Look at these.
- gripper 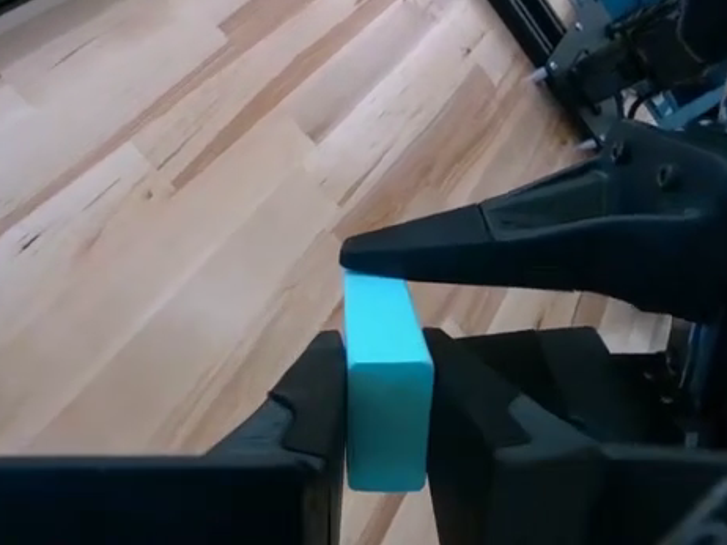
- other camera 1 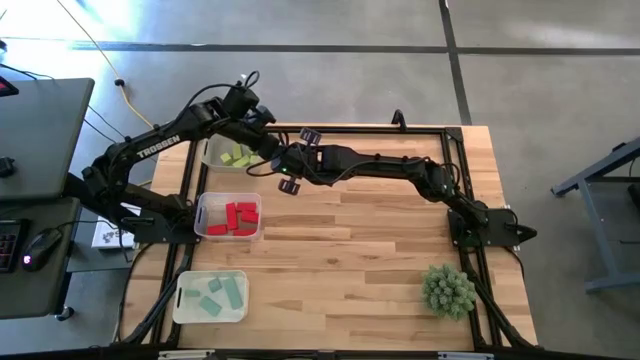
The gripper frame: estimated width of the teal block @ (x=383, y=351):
14mm
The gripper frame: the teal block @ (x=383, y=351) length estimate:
45mm
